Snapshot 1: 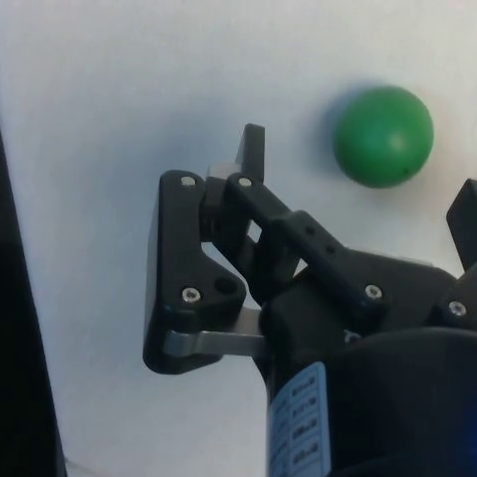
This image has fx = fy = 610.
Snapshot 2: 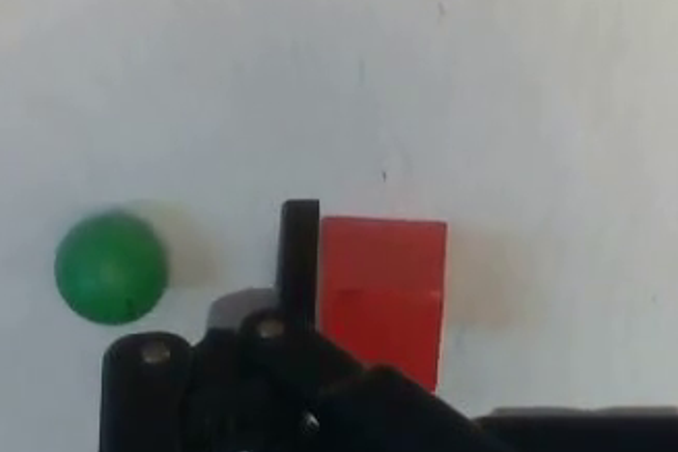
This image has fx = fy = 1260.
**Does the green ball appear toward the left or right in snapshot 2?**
Left.

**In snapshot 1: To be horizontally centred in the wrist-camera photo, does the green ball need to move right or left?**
Left.

